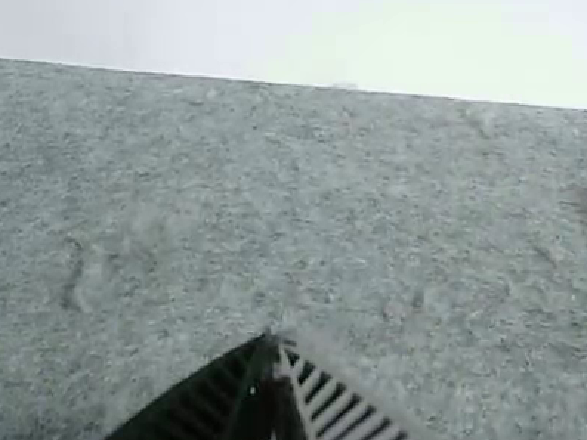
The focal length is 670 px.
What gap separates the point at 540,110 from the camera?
0.443m

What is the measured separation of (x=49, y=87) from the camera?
1.369 feet

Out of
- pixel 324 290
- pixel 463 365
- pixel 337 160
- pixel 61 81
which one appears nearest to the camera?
pixel 463 365

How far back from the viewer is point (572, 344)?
27.3 cm

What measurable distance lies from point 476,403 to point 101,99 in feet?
0.939

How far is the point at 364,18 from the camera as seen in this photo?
422 mm

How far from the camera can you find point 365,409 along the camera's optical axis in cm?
10.4

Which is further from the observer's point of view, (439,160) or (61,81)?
(61,81)

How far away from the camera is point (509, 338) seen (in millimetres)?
273

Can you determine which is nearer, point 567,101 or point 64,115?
point 64,115

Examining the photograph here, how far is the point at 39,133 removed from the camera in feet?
1.232

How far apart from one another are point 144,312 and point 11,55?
0.256m

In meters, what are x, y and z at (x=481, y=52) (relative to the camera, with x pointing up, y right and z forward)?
(0.108, 0.121, 0.431)

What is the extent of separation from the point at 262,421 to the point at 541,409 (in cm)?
16.4

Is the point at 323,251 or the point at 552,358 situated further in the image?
the point at 323,251

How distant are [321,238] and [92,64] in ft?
0.726

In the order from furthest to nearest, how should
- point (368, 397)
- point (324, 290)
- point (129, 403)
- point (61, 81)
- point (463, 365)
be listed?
point (61, 81) → point (324, 290) → point (463, 365) → point (129, 403) → point (368, 397)

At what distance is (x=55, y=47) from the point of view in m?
0.440

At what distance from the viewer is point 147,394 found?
238mm

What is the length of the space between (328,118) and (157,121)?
0.338 ft

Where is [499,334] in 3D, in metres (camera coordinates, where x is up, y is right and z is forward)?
(-0.048, 0.086, 0.275)

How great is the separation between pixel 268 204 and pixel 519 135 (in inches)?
7.03

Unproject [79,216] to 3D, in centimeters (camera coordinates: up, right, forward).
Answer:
(0.2, -10.1, 31.9)
